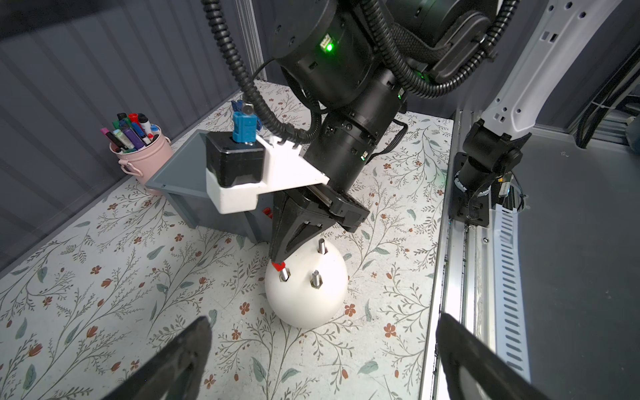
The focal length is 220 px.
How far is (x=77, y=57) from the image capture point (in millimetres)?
436

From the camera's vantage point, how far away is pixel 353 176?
0.688 feet

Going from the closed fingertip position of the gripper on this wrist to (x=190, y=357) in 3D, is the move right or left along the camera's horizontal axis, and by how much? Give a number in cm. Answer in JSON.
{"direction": "left", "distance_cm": 4.7}

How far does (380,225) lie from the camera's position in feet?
1.482

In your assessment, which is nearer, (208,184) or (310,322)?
(208,184)

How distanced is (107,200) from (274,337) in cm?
49.0

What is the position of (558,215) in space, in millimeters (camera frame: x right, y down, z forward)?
(477, 31, 448)

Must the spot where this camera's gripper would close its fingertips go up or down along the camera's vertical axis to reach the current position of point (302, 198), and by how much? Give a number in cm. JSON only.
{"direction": "up", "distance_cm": 5.1}

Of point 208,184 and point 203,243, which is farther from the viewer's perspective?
point 203,243

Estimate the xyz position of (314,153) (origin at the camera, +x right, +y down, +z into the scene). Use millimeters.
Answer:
(-5, -39, 206)

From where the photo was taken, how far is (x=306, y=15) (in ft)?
0.480

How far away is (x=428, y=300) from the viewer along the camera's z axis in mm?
363

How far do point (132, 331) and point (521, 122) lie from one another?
0.677 metres

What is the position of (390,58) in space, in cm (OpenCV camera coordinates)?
(5.1, -9.5, 16.1)

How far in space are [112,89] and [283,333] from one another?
60.5 cm

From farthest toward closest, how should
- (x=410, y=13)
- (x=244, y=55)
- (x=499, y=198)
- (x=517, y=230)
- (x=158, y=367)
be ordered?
(x=244, y=55)
(x=499, y=198)
(x=517, y=230)
(x=410, y=13)
(x=158, y=367)

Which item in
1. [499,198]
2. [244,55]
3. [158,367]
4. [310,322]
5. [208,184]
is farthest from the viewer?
[244,55]

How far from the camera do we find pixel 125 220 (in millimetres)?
475

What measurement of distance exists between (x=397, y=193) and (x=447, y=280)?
0.619 feet

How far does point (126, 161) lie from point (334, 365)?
0.505 metres

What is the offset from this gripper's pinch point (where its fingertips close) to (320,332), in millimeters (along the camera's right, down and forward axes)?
(0, 139, 244)

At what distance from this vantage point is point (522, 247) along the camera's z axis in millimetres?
411

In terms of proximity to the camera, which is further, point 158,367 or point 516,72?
point 516,72

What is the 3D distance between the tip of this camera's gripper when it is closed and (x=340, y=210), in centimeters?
10.2

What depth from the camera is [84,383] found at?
0.310 meters

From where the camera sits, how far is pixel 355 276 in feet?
1.279

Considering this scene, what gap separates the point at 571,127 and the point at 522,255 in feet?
1.506
